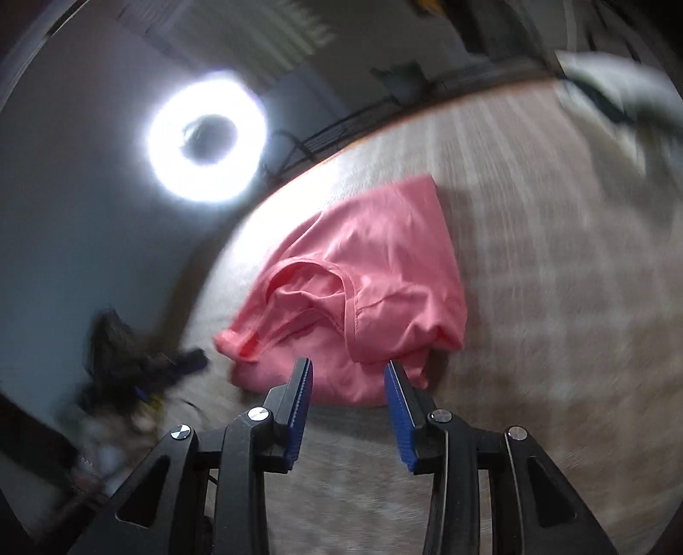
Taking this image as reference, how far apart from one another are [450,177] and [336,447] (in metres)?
0.266

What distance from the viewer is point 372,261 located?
0.697ft

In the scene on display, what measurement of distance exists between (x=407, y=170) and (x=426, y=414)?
281mm

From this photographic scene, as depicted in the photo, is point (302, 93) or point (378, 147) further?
point (302, 93)

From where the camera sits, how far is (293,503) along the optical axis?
158 millimetres

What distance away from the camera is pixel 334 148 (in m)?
0.816

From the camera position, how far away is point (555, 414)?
0.318 ft

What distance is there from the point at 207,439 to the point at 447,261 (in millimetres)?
176

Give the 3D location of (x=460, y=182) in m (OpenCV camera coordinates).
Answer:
(0.114, -0.113, 0.223)

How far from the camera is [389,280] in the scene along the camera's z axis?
18.2 centimetres

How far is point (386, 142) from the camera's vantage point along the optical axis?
13.97 inches

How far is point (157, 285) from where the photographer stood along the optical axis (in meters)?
1.838

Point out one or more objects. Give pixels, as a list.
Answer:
- bright ring light (206, 137)

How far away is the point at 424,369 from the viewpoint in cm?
15.8

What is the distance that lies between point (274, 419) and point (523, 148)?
0.305 metres

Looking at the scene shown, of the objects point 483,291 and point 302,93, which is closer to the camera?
point 483,291

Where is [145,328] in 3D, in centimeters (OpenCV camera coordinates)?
(-173.2, 28.2, 179.1)
